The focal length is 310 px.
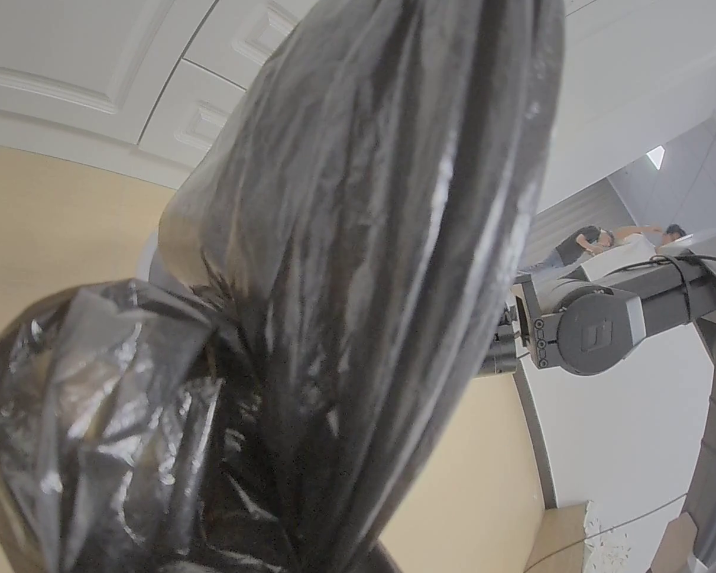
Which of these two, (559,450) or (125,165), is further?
(559,450)

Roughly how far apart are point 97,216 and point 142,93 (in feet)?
0.705

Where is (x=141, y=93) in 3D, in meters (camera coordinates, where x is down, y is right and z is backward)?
(-0.306, -0.311, -0.354)

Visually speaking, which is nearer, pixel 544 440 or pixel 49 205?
pixel 49 205

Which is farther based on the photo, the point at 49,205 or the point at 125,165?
the point at 125,165

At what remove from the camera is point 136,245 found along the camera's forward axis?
17.35 inches

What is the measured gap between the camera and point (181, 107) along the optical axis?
0.405 metres

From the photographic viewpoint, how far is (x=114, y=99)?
0.338 meters

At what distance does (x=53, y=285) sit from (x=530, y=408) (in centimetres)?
249.6

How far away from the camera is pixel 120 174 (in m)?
0.464

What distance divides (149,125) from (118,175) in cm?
13.4

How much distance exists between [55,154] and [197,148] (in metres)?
0.264

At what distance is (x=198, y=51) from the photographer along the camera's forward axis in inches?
13.37

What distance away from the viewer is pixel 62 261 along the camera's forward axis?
1.065 ft

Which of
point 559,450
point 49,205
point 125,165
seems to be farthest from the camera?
point 559,450

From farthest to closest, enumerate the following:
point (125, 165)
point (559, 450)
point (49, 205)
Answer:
point (559, 450)
point (125, 165)
point (49, 205)

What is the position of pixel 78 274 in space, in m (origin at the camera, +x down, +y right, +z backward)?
(-0.029, -0.406, -0.339)

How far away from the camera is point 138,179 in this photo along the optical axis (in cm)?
49.2

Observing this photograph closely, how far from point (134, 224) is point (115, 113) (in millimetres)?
193

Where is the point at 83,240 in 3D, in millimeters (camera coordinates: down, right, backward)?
(-85, -424, -363)

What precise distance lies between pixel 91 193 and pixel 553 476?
271.4 centimetres

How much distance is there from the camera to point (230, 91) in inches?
16.40

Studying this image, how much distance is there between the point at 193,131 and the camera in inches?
17.78
